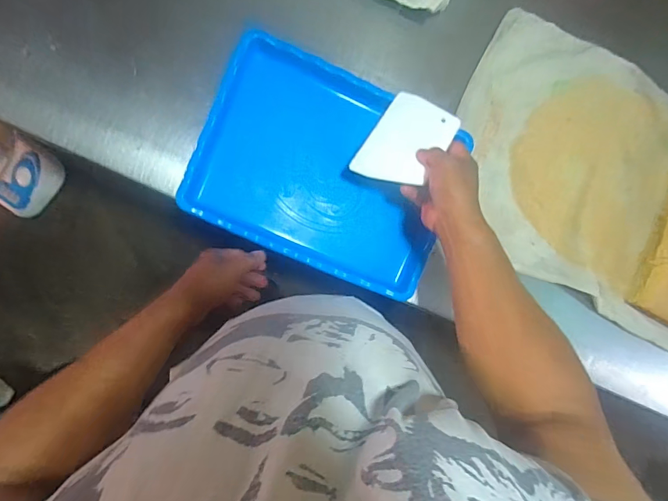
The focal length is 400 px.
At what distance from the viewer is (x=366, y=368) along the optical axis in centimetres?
34.0

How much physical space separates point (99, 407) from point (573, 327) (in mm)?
732

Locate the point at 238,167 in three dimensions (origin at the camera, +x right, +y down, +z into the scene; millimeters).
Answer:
(-143, -123, 596)

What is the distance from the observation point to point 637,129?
28.47 inches

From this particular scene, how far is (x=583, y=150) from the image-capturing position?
69.5 centimetres

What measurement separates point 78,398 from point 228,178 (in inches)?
13.64

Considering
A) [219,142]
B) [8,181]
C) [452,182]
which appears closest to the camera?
[452,182]

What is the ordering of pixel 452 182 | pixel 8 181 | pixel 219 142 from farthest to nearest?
pixel 8 181 → pixel 219 142 → pixel 452 182

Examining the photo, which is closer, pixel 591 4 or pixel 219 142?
pixel 219 142

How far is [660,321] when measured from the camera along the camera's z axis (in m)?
0.711

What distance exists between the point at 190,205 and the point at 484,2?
1.882 ft

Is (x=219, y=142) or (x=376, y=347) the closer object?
(x=376, y=347)

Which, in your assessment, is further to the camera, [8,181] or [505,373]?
[8,181]

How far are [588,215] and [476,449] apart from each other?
0.611 metres

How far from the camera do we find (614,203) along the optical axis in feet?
2.365

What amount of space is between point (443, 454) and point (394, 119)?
1.535ft

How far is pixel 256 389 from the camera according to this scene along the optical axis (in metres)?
0.279

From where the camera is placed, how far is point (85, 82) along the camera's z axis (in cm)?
56.9

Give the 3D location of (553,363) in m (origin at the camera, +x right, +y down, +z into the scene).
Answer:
(0.214, 0.111, 0.392)

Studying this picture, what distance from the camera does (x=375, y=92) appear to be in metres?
0.606

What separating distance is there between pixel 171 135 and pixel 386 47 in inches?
14.47

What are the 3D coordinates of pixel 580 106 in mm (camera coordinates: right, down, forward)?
(417, -244, 693)

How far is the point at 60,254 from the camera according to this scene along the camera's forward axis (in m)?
1.425
